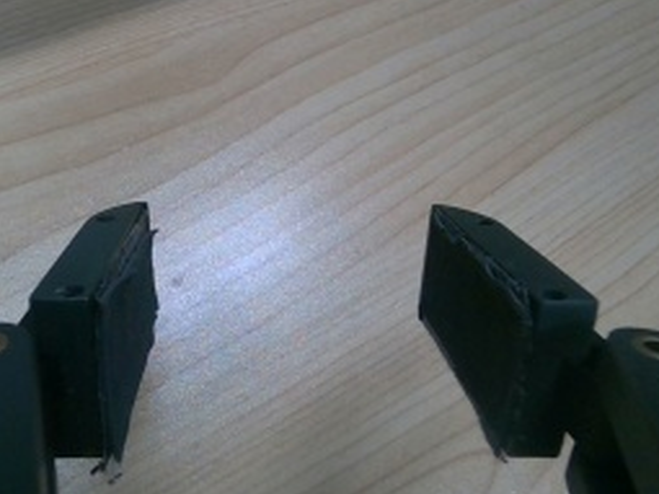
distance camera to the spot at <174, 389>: 12.2 centimetres
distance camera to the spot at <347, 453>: 12.8 centimetres
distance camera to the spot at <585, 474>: 7.6 centimetres
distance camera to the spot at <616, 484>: 7.2 centimetres
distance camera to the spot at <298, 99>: 16.6 centimetres
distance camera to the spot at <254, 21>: 17.4 centimetres
